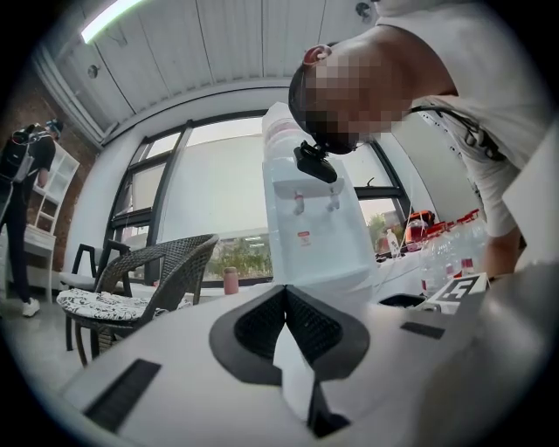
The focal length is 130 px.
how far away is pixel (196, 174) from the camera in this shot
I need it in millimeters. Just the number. 1207
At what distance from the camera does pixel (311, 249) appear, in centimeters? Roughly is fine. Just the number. 36
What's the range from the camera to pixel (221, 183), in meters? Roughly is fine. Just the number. 1.17
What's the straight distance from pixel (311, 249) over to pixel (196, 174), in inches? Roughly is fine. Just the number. 56
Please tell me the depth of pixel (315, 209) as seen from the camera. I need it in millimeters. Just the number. 399
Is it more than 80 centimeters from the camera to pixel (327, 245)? no
